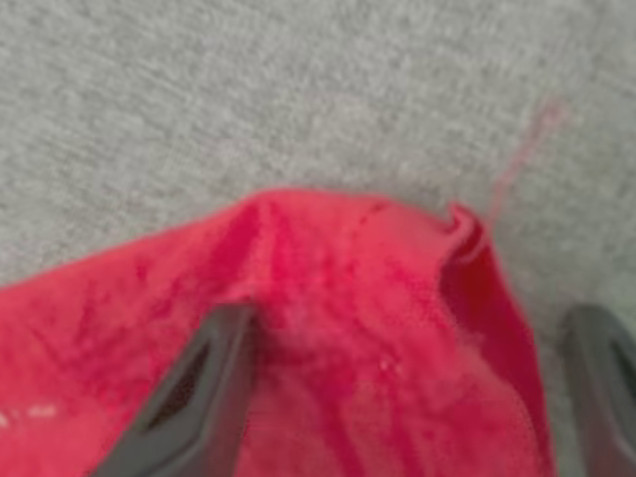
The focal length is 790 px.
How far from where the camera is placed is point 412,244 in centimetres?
9.4

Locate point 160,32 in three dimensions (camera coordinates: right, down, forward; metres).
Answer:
(-0.020, -0.027, 0.105)

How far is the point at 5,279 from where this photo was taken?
0.106 m

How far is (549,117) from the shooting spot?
0.315 feet

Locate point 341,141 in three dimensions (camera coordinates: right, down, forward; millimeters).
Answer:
(3, -12, 100)

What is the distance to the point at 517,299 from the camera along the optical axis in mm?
94

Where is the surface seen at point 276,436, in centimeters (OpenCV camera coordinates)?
(-0.5, 2.5, 9.9)

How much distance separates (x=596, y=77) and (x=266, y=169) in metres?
0.043

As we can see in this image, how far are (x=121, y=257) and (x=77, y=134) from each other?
0.017m

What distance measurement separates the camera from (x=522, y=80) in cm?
9.7

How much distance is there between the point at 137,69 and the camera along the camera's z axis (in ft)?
0.344

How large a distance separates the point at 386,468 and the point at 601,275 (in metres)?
0.036

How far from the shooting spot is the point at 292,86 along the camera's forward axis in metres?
0.101

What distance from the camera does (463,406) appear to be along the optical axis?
94 mm

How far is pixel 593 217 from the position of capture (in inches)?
3.70

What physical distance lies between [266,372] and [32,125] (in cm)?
4.5

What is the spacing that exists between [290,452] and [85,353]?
0.029m
